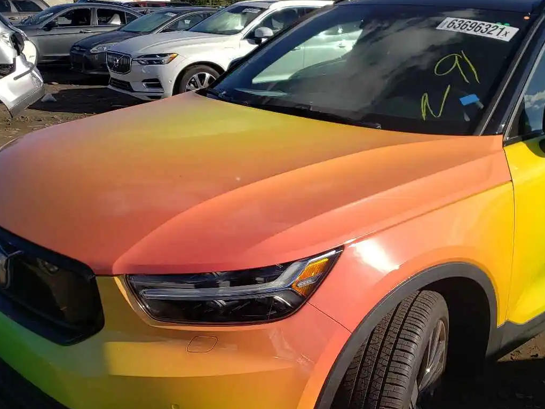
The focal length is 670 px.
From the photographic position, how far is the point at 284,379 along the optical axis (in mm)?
1793

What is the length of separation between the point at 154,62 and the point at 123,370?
8397mm

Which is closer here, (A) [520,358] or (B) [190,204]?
(B) [190,204]

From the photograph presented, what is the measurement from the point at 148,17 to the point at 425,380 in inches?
491

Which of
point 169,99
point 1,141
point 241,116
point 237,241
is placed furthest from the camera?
point 1,141

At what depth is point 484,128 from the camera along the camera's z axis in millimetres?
2529

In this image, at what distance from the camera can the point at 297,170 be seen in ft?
7.33

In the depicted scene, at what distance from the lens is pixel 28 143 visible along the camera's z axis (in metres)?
2.78

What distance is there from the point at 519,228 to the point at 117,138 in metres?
1.60

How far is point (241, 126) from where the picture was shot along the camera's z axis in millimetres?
2765

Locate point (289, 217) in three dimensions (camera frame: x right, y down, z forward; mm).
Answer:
(50, 38, 1940)

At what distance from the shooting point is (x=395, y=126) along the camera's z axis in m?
2.66

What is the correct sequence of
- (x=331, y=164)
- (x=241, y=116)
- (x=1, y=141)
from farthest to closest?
(x=1, y=141) > (x=241, y=116) > (x=331, y=164)

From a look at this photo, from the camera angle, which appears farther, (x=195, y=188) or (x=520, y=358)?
(x=520, y=358)

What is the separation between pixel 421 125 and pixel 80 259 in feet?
4.68

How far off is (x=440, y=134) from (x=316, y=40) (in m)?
1.25

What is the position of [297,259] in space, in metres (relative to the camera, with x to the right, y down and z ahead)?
(0.07, 0.15, 1.83)

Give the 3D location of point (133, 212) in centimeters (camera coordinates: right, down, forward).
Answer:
(-41, 2, 201)

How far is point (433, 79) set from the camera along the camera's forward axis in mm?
2830

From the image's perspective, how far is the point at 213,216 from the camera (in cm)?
196

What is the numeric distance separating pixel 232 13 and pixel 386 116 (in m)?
8.81

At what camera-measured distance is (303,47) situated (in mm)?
3573

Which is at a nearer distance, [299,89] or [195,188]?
[195,188]
